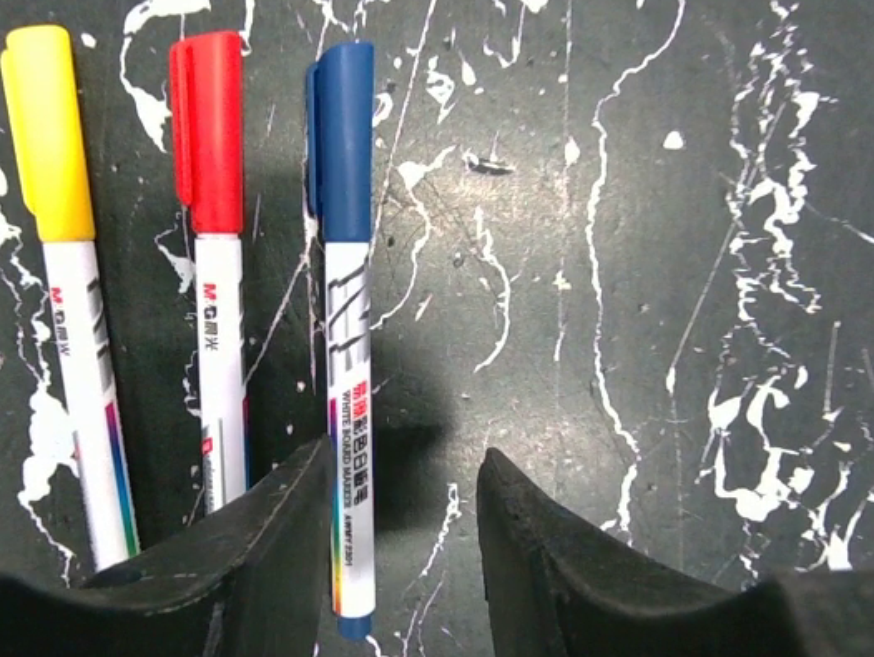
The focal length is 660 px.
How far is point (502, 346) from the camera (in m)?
0.165
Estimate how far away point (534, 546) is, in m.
0.092
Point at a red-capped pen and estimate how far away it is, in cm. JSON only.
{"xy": [206, 62], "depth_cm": 13.3}
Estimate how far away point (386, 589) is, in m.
0.175
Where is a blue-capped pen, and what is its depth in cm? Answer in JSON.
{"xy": [343, 75], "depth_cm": 13.7}
